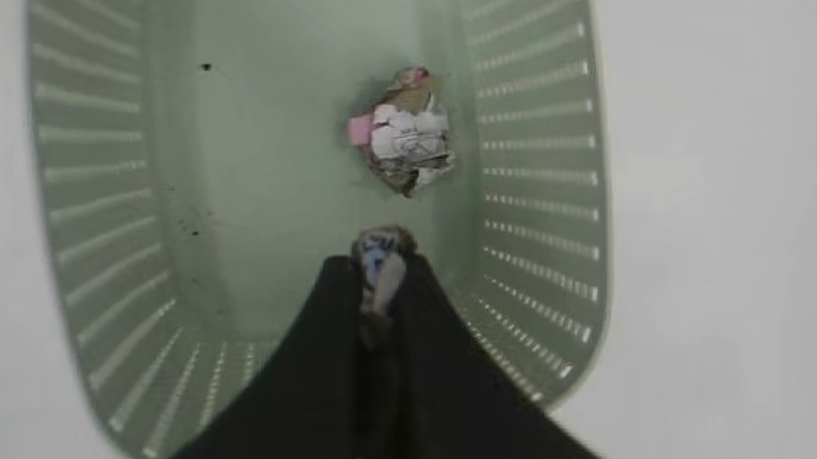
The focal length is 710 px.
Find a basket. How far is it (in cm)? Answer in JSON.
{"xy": [85, 96], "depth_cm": 22.5}
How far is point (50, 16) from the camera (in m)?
0.206
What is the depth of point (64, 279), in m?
0.195
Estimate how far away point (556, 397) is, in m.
0.205
